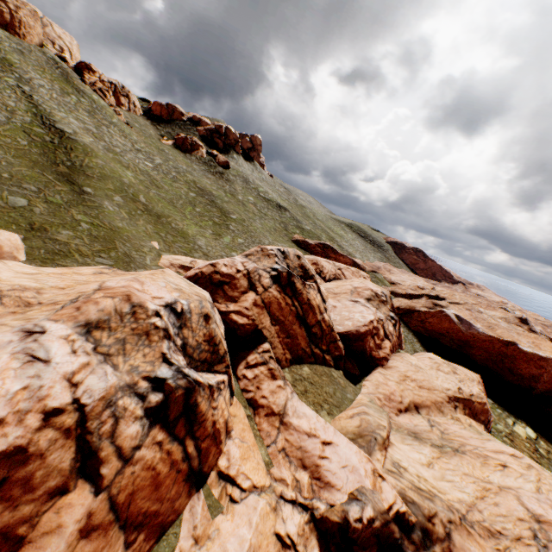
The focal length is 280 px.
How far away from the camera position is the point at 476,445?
22047mm

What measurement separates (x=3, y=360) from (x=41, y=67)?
5209cm

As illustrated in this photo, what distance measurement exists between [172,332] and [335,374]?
17.8m

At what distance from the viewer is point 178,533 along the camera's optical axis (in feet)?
38.5

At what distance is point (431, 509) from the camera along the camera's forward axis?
52.9 ft

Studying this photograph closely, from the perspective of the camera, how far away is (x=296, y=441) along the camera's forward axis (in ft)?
56.9

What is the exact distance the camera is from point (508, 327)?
5262cm

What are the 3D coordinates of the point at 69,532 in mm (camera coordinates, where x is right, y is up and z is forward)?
(-5935, -7372, 7930)

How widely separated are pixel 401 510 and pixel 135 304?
17.9 m

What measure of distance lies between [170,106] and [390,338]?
68.9 meters

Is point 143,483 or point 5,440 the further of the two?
point 143,483

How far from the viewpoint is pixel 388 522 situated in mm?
14367

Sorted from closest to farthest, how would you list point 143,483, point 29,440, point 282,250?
point 29,440 < point 143,483 < point 282,250

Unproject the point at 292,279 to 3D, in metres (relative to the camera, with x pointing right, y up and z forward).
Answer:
(1.59, -0.37, 26.05)

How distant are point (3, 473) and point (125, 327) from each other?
18.0 ft

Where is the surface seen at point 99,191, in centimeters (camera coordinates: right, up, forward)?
(-1800, 858, 2817)

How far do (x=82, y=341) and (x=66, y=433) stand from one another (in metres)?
3.36

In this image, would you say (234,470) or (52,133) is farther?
(52,133)

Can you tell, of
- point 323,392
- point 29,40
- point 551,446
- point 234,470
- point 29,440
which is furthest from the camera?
point 29,40

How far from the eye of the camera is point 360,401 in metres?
23.4

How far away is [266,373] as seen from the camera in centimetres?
2036

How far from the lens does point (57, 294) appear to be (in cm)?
1404

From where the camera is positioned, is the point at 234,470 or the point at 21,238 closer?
the point at 234,470
